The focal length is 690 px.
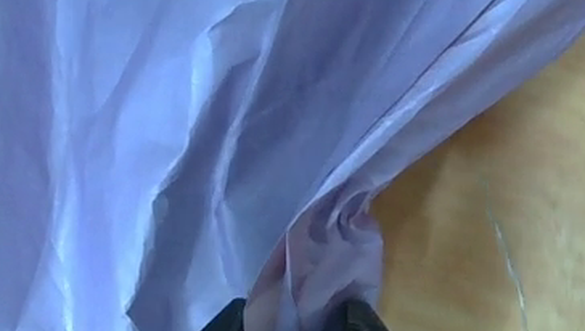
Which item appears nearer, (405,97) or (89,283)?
(405,97)

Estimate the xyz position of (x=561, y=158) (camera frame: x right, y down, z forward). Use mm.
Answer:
(60, -2, 152)

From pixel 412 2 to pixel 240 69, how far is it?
0.128 ft

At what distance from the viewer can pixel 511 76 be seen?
145 mm

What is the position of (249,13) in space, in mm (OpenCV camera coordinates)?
(-9, -32, 152)

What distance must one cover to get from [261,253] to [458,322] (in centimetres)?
5.1

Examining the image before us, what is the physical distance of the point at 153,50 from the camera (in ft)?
0.535

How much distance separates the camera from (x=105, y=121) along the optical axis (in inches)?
6.67

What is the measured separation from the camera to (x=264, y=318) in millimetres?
135

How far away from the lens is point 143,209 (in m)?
0.159

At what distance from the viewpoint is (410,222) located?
0.532ft

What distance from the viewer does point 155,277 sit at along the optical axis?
0.159 metres

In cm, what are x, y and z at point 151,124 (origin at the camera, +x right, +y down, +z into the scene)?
(-3.2, -0.9, 16.1)

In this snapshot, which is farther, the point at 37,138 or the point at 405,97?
the point at 37,138

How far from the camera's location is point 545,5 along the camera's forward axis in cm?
13.5

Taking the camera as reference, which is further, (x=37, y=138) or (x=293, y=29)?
(x=37, y=138)

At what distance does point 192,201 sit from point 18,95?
53mm

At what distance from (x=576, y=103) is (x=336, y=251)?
63mm

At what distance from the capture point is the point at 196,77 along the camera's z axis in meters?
0.155

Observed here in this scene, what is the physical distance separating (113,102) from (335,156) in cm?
5.7

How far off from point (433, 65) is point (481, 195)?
0.115ft
